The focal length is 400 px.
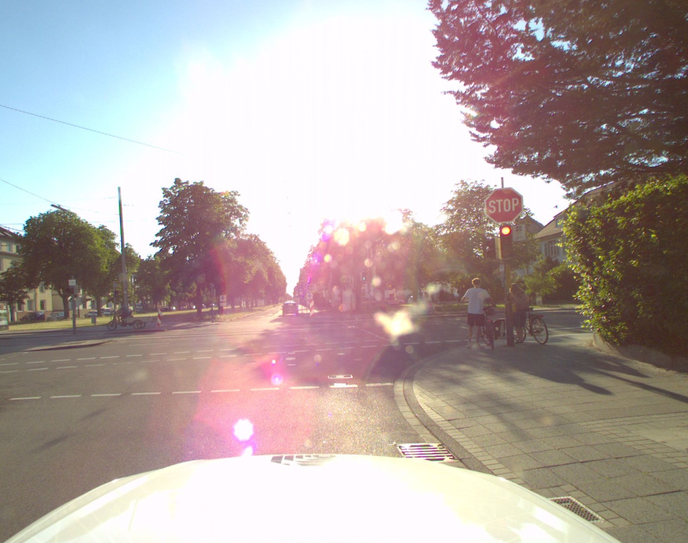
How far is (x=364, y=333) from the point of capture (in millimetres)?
15901

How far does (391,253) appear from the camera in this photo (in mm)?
32838

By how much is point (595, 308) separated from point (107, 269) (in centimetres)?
7050

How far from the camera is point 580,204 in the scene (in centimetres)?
1004

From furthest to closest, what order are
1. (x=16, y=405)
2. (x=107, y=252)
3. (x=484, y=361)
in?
(x=107, y=252), (x=484, y=361), (x=16, y=405)

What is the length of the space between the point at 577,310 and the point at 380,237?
2509 cm

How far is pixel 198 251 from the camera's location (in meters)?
37.8

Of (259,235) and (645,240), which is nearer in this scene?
(645,240)

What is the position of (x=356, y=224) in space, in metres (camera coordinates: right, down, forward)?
(0.83, -3.90, 34.86)

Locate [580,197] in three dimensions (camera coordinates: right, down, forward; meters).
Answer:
(6.50, -2.01, 12.30)

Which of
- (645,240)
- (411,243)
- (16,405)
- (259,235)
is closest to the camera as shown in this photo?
(16,405)

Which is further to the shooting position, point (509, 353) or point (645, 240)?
point (509, 353)

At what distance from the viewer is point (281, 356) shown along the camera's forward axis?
1050 cm

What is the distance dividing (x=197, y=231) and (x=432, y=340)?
3041cm

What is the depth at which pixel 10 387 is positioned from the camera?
23.4 feet

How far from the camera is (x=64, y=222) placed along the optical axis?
175 ft

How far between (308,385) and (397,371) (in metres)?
2.23

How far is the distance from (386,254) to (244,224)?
873 inches

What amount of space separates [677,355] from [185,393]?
807cm

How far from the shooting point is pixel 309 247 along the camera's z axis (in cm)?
5840

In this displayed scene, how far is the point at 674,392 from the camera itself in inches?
215

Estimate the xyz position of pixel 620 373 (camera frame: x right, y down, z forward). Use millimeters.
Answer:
(4289, 1605, 6785)

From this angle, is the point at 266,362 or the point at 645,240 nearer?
the point at 645,240
